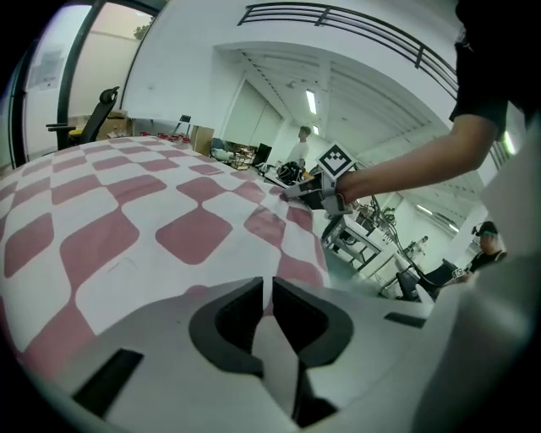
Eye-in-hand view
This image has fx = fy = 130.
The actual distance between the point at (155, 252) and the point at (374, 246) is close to 2.101 meters.
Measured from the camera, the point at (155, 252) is 0.094 meters away.
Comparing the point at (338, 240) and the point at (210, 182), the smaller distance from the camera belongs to the point at (210, 182).
